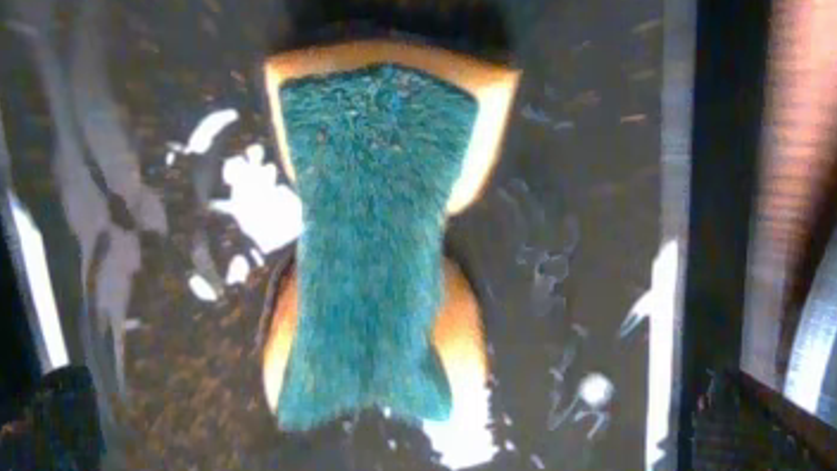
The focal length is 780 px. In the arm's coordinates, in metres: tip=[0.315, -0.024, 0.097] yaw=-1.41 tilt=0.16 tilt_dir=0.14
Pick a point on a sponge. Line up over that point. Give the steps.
Sponge: pixel (388, 110)
Spot straight below the gripper: (392, 191)
Offset right in the picture ≈ -0.001 m
Offset up in the picture ≈ 0.017 m
Picture right, in the arm's axes = (cos(yaw), sin(yaw)) = (cos(-1.41), sin(-1.41)) = (0.160, -0.987)
Picture up, in the arm's axes = (-sin(yaw), cos(yaw)) = (0.987, 0.160)
Move = offset right · picture right + offset up · picture up = -0.001 · (0.160, -0.987) + 0.017 · (0.987, 0.160) = (0.017, 0.004) m
Target = tip + move = (0.315, -0.024) + (0.017, 0.004) = (0.332, -0.020) m
Distance to move = √(0.017² + 0.004²) = 0.017 m
Already lined up (within 0.02 m)? 0.017 < 0.02, so yes
